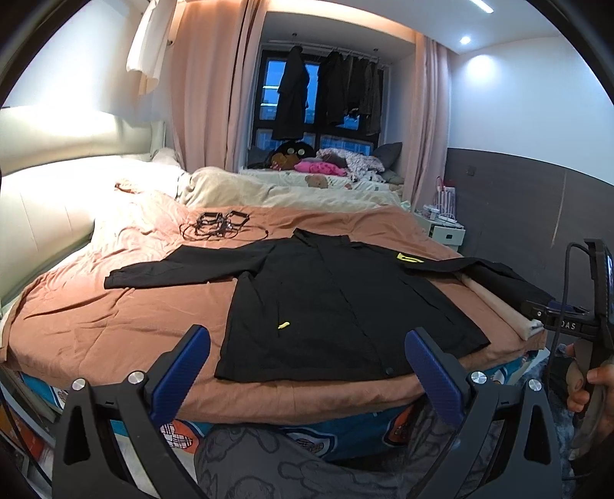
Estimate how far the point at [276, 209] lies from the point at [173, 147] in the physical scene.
1.173 m.
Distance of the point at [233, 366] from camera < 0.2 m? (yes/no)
No.
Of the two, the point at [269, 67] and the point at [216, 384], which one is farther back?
The point at [269, 67].
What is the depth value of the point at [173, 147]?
1.486 m.
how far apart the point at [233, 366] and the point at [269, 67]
3.044 m.
